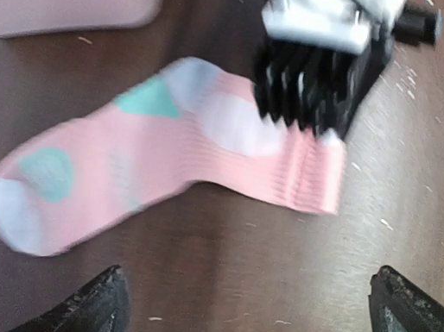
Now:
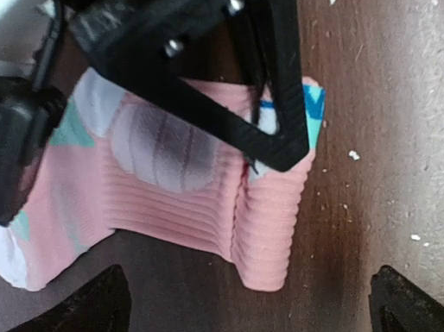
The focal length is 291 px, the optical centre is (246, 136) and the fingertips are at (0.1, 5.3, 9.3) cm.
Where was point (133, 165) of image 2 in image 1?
[215, 135]
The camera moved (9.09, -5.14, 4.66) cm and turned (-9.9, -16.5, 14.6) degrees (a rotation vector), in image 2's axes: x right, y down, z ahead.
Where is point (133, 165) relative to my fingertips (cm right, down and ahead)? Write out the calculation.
Match in image 1: (215, 135)
Lens distortion: small
With the camera's turn undone = (215, 135) rotated by (9.9, 16.5, -14.6) degrees = (293, 81)
Disparity in x = 293 − 133 = 160 px
Pixels from centre = 293 − 246 = 47 px
Depth = (focal length × move right − pixels from centre × move ahead) ÷ disparity = (291 × 9.09 − 47 × 4.66) ÷ 160 = (2645.19 − 219.02) ÷ 160 = 2426.17 ÷ 160 = 15.2 cm
Right of the camera ≈ -6.3 cm
Down from the camera ≈ 1.6 cm
From the fingertips = (right, down, depth) − fingertips = (-6.3, 1.6, 15.2) − (0.1, 5.3, 9.3) = (-6.4, -3.7, 5.9) cm
Between the fingers? no
